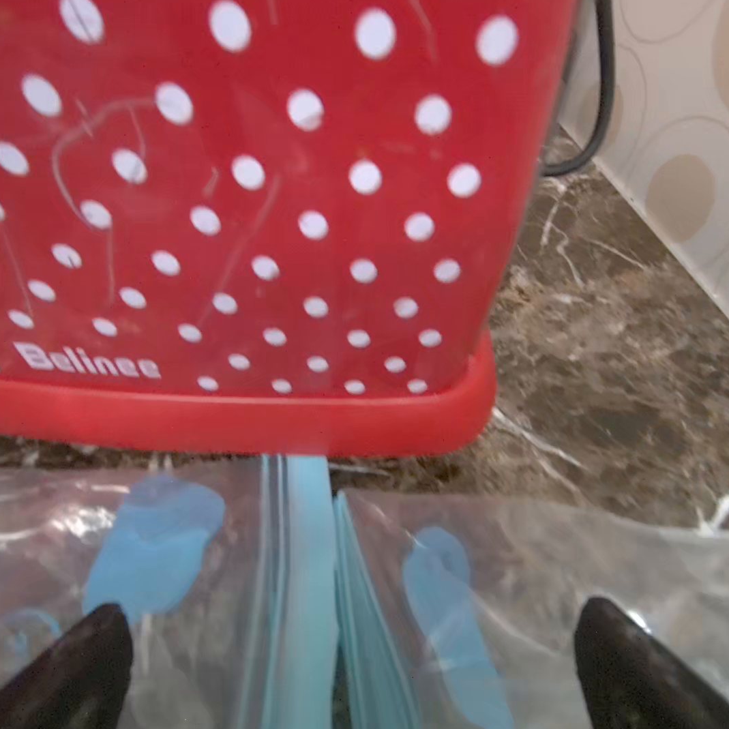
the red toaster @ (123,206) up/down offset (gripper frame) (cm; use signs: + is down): -7.2
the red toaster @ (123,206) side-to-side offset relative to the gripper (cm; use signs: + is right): -5.1
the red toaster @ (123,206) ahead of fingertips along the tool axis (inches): 1.7
